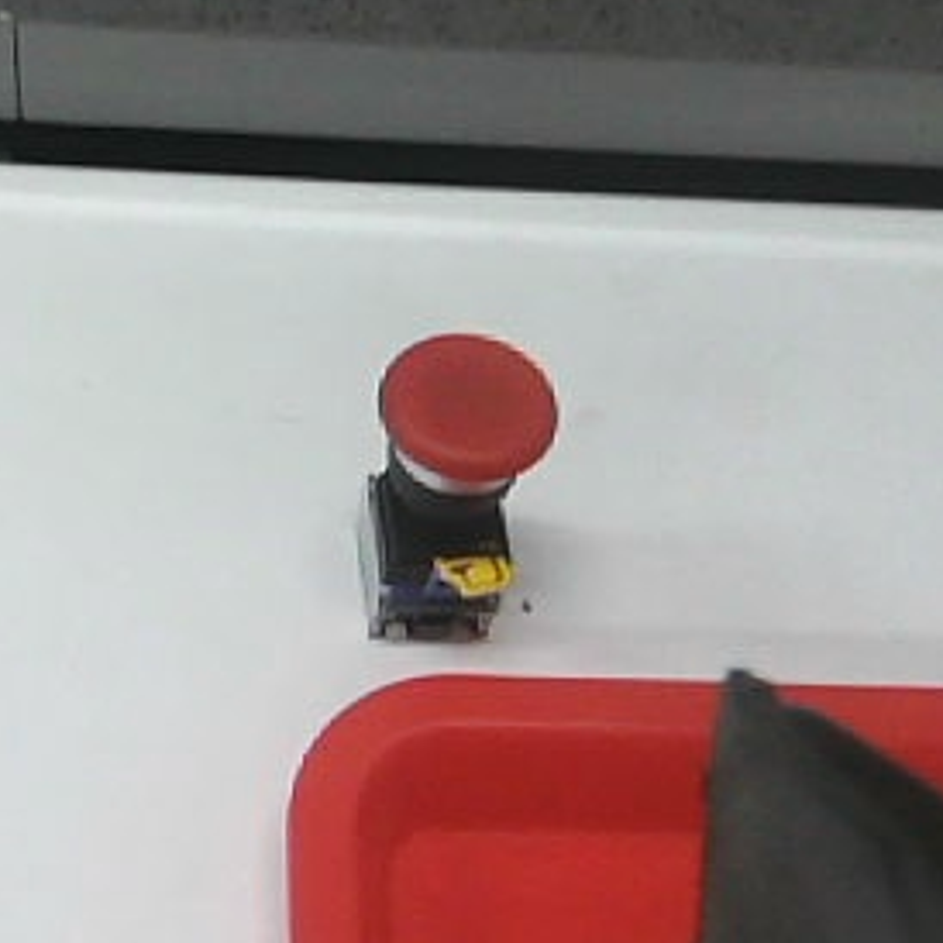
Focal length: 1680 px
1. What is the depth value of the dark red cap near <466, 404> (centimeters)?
Depth: 35.8 centimeters.
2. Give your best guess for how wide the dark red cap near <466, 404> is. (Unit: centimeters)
3.7 centimeters or so.
